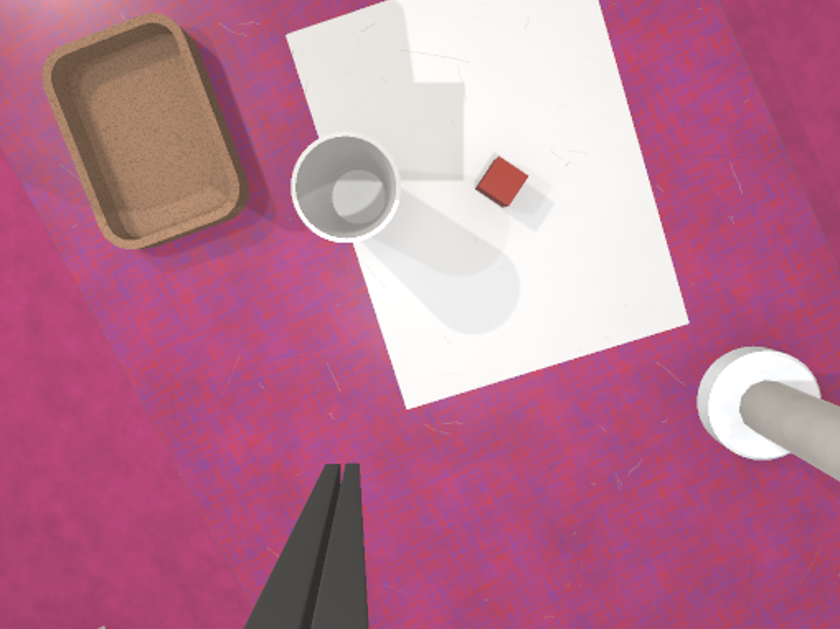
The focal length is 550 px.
[INFO] claw tip to the tray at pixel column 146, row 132 distance: 0.419 metres
[INFO] forward reach from fingertips to the cube: 0.315 metres
[INFO] the cube left-right offset from the jaws: right by 0.095 metres
[INFO] shift to point the jaws at pixel column 680, row 114: right by 0.243 metres, then up by 0.151 metres
[INFO] the cup distance (gripper tips): 0.355 metres
[INFO] depth of pixel column 424, row 352: 0.463 metres
